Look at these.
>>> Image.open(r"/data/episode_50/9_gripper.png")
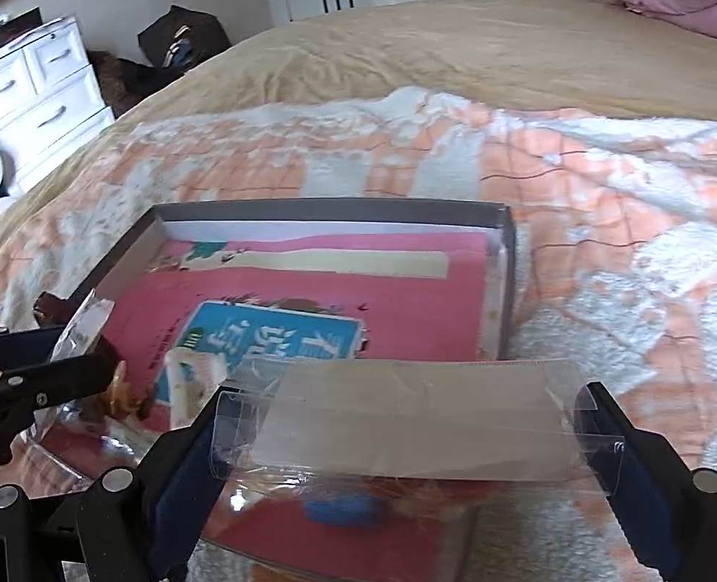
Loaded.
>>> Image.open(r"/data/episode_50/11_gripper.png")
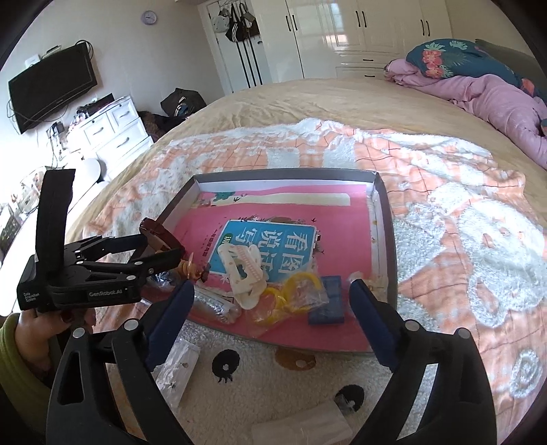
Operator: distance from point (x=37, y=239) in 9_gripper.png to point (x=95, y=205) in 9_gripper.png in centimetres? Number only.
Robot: 9.3
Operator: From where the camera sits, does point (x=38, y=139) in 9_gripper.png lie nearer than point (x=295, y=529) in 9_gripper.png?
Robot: no
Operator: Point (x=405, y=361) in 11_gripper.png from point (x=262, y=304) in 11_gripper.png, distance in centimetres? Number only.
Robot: 14.8
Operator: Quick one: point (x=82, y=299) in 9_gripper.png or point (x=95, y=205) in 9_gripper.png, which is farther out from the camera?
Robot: point (x=95, y=205) in 9_gripper.png
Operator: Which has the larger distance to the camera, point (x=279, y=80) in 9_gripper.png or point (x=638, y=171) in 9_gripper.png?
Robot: point (x=279, y=80) in 9_gripper.png
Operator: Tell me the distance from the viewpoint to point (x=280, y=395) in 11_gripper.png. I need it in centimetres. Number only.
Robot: 13.3
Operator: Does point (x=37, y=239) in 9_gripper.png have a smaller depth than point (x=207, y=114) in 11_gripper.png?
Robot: yes
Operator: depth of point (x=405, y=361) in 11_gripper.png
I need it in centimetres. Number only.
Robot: 4.9
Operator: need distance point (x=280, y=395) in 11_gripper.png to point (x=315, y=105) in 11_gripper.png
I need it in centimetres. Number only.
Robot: 80.3
